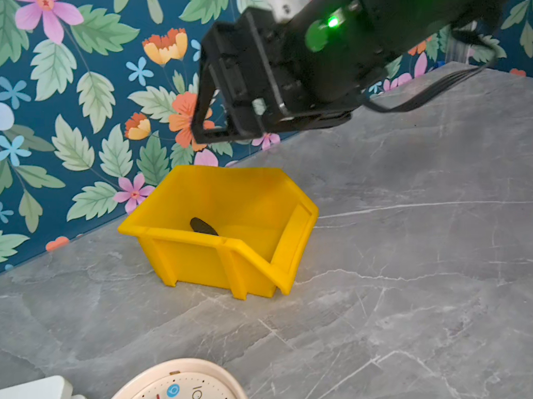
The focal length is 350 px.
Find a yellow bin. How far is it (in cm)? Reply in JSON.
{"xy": [250, 202], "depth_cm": 43.5}
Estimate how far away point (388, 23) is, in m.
0.19
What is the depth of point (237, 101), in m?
0.23
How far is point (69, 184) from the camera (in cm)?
50.9
